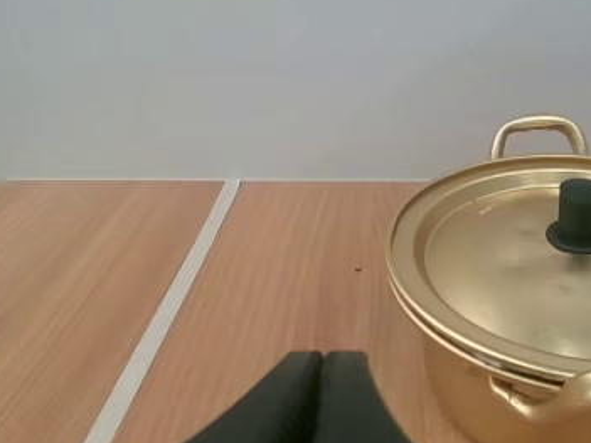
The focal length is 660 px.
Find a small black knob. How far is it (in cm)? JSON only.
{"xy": [576, 233], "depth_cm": 27.2}
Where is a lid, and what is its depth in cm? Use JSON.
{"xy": [558, 266], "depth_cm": 26.6}
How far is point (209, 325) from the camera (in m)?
0.355
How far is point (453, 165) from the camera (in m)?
0.495
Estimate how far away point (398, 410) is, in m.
0.301
